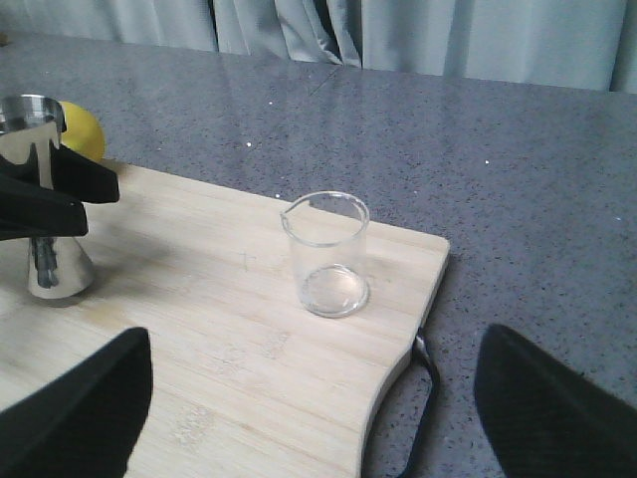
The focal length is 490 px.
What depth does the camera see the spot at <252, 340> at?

28.2 centimetres

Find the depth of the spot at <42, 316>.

30.8 centimetres

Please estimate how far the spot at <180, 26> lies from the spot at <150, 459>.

66.2 centimetres

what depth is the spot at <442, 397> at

26.6 centimetres

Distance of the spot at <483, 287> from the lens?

32.8 centimetres

